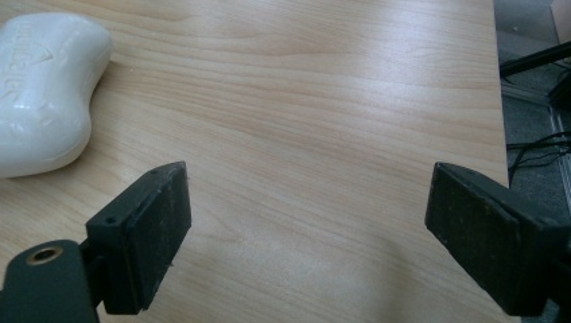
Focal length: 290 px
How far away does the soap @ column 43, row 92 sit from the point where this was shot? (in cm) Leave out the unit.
11.3

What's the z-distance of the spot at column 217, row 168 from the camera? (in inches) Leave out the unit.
5.1

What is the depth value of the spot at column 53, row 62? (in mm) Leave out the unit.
123

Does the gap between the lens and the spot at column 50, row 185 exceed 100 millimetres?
yes

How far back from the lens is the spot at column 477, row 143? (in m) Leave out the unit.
0.141

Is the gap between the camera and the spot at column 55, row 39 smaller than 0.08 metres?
no

